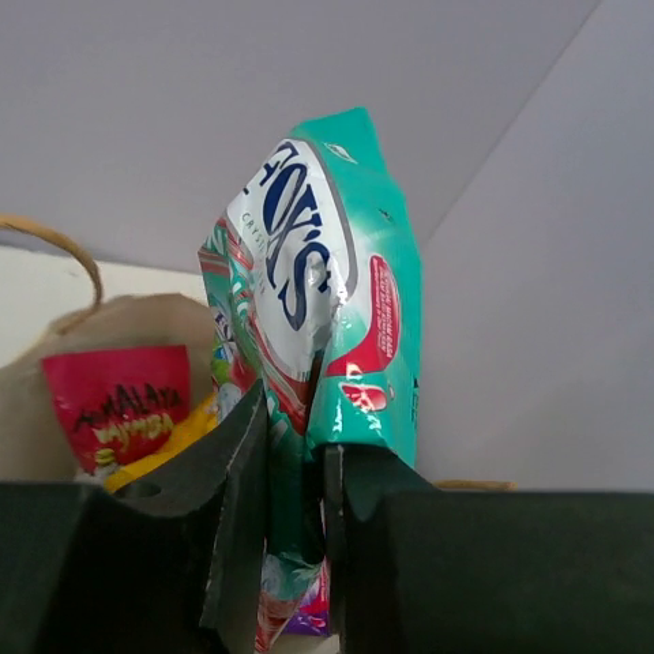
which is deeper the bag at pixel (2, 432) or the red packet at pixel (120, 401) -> the red packet
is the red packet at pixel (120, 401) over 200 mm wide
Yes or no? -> no
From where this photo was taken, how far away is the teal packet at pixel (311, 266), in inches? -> about 4.4 in
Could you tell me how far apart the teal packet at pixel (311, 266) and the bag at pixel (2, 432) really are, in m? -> about 0.200 m
